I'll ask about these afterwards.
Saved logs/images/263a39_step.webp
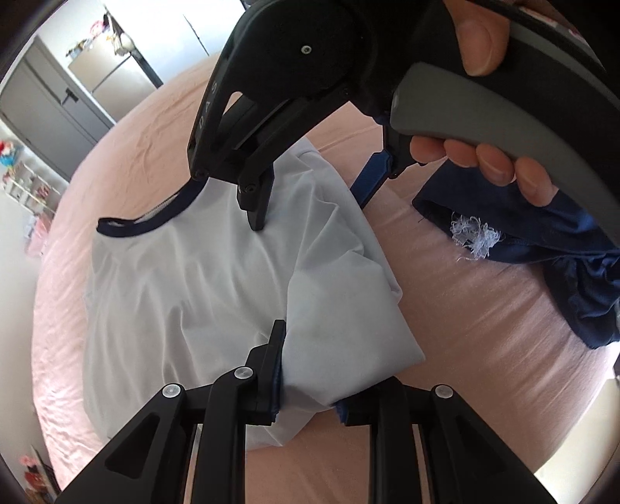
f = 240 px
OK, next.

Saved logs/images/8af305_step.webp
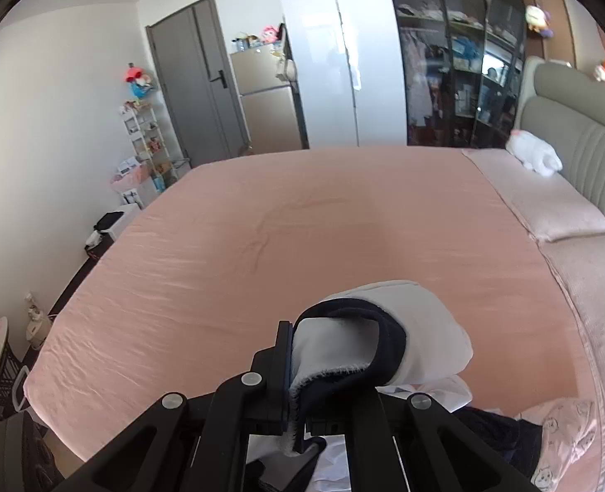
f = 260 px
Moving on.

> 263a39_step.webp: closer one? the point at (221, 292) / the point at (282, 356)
Pretty sure it's the point at (282, 356).
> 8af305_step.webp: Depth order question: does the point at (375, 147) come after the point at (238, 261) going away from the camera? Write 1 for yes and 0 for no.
1
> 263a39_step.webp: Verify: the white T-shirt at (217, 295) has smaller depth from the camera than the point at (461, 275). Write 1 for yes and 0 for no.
0
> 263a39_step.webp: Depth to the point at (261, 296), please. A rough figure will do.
About 15 centimetres.
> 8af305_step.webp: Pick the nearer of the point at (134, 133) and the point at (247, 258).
That would be the point at (247, 258).
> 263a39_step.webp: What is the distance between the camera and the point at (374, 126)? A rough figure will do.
Approximately 20 centimetres.
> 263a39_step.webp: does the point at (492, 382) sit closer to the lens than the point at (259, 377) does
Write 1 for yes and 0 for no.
0
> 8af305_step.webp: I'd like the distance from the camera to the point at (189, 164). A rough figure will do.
Roughly 270 centimetres.
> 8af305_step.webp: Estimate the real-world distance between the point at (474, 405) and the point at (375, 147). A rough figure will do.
It's about 115 centimetres.
